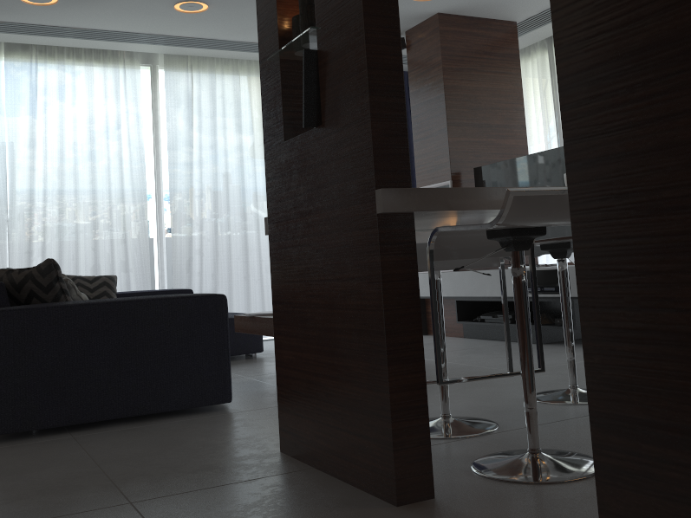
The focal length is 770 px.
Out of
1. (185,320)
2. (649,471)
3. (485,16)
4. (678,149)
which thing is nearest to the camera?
(678,149)

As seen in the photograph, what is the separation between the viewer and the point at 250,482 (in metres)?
2.17

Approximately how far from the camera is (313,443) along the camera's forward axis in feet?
7.51

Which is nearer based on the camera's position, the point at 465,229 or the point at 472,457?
the point at 465,229

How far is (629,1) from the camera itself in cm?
116

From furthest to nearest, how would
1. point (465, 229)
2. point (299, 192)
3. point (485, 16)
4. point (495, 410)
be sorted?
point (485, 16) > point (495, 410) > point (299, 192) > point (465, 229)

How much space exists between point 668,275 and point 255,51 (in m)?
5.97

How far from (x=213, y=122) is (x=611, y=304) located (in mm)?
5893

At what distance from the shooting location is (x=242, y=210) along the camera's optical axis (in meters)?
6.86

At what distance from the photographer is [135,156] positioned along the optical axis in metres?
6.54

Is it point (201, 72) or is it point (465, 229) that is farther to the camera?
point (201, 72)

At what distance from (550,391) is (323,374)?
1405 millimetres

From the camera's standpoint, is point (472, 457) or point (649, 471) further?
point (472, 457)

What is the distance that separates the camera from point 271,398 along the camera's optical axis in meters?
3.62

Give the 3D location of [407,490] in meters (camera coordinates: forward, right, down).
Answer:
(1.89, 0.15, 0.55)

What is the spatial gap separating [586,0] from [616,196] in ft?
1.08

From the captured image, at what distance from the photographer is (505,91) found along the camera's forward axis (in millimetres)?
6203

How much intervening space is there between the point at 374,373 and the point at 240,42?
4.99 m

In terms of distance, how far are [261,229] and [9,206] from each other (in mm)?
2128

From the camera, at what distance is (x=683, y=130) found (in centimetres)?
109

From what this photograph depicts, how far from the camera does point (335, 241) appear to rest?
6.89 ft

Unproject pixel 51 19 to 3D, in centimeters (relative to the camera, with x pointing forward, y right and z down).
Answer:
(552, -218, -177)

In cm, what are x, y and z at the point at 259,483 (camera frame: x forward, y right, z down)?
(216, -24, 61)
